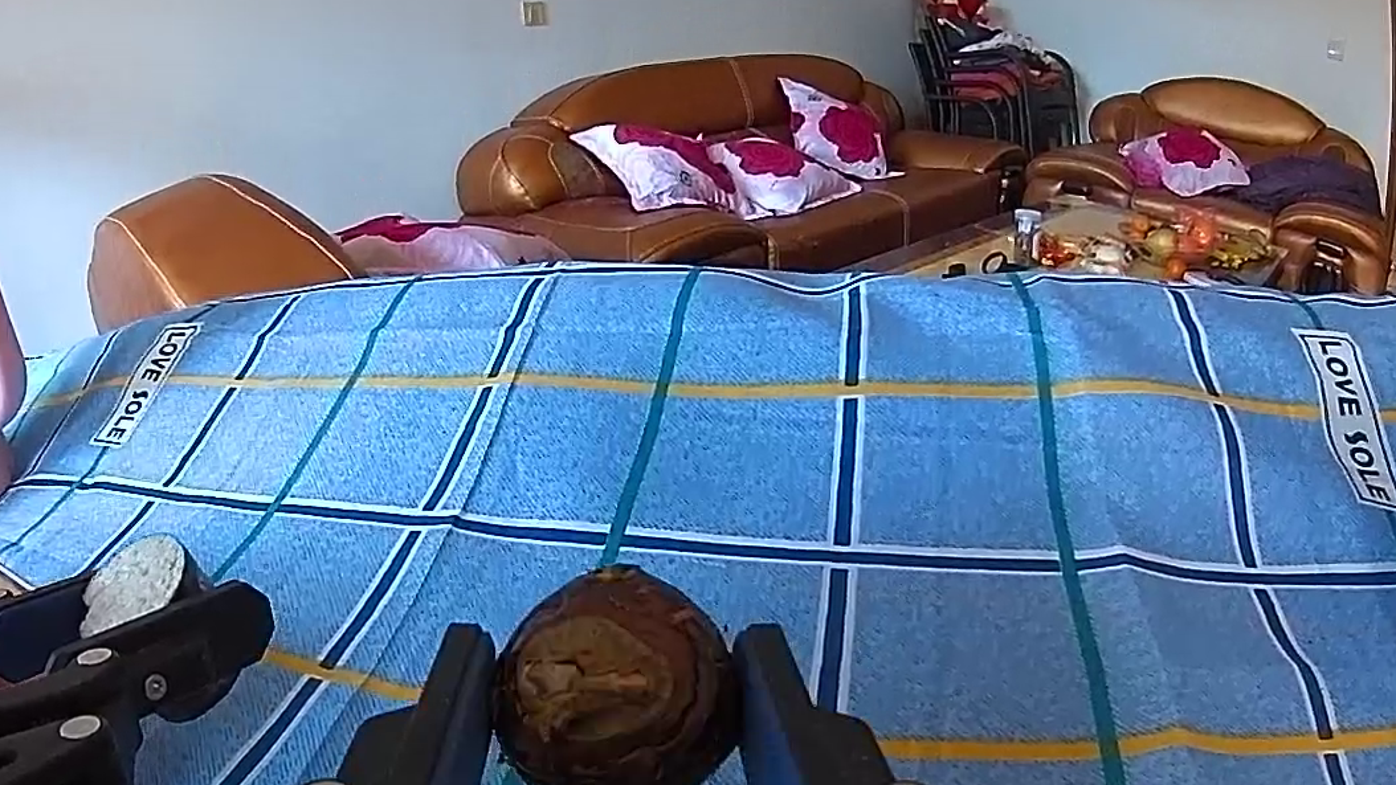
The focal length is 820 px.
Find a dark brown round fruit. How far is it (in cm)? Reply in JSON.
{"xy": [615, 686], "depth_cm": 10.7}
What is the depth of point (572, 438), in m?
0.324
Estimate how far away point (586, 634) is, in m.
0.112
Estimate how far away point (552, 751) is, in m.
0.106
